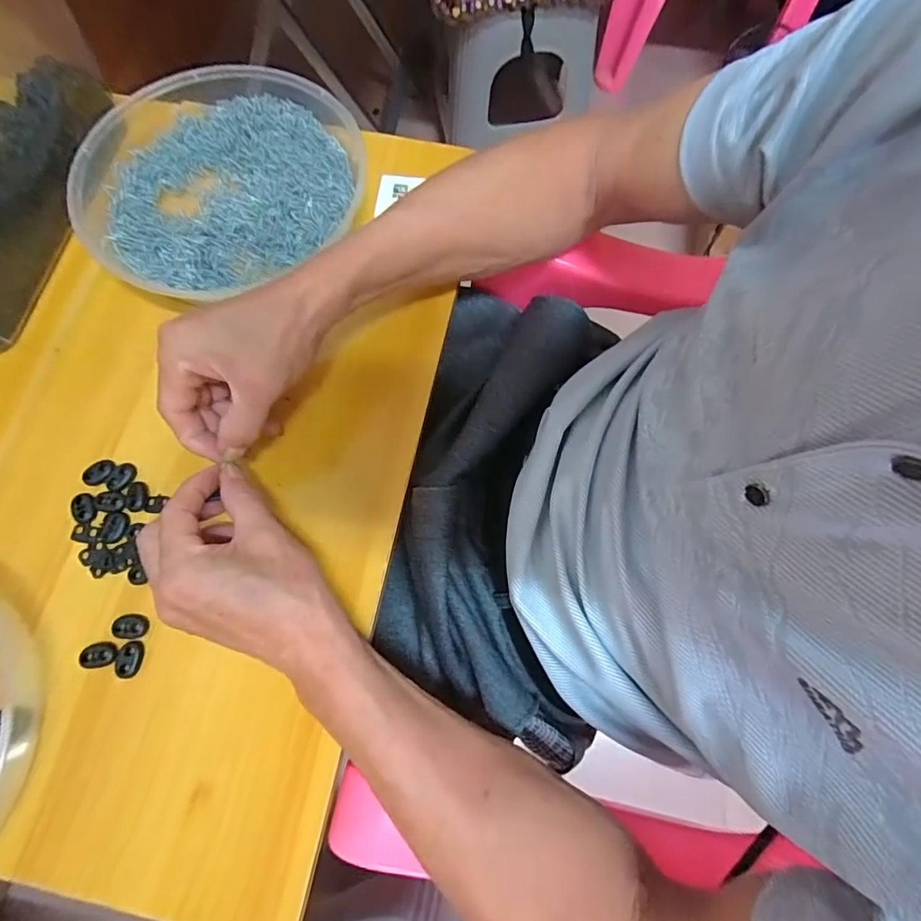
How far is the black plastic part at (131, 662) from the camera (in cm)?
31.1
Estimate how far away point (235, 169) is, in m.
0.382
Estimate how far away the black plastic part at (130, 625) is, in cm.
31.7
